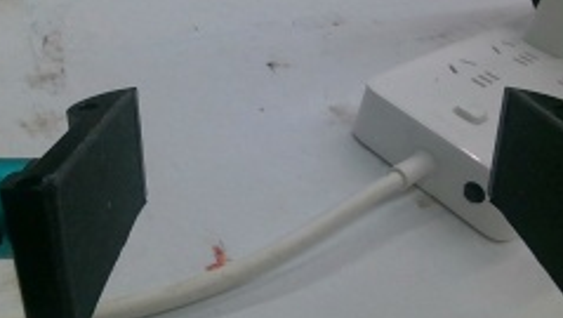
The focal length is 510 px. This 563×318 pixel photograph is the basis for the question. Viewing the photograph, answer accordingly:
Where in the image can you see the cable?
(305,241)

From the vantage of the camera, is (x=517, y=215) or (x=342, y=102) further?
(x=342, y=102)

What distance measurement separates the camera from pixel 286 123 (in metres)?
0.253

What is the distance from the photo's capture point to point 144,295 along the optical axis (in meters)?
0.170

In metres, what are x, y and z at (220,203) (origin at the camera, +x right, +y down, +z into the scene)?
(-0.025, 0.018, 0.208)

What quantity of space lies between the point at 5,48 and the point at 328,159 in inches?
7.25

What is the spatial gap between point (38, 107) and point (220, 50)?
0.348ft

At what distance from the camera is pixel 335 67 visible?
29.8cm

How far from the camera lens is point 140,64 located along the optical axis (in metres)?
0.275

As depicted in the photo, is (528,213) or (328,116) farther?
(328,116)

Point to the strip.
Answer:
(528, 85)

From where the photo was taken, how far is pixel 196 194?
21.0 cm

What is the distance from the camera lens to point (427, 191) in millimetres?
225

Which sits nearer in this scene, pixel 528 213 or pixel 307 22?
pixel 528 213

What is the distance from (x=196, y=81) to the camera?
0.270 metres

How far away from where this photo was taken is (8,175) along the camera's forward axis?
0.237 ft

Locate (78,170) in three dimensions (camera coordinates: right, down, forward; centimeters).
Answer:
(-2.9, 0.2, 7.4)

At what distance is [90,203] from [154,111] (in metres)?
0.173

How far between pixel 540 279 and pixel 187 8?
0.832 feet
